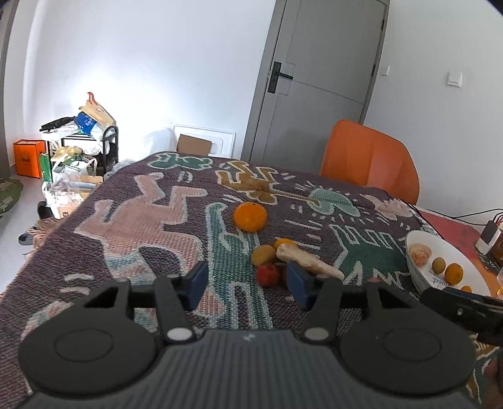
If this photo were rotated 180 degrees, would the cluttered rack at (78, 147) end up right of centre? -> Yes
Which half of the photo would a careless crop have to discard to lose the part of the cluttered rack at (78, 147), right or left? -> Left
